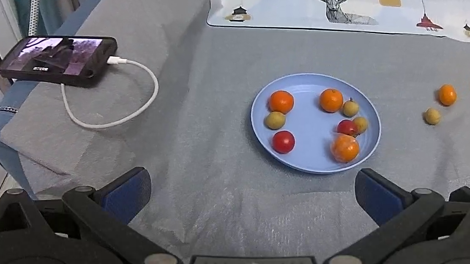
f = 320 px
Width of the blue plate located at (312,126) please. Roughly 20 cm
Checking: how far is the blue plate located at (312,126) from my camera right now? Roughly 48 cm
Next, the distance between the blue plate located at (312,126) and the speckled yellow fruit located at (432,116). Roughly 21 cm
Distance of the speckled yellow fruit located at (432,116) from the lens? Roughly 47 cm
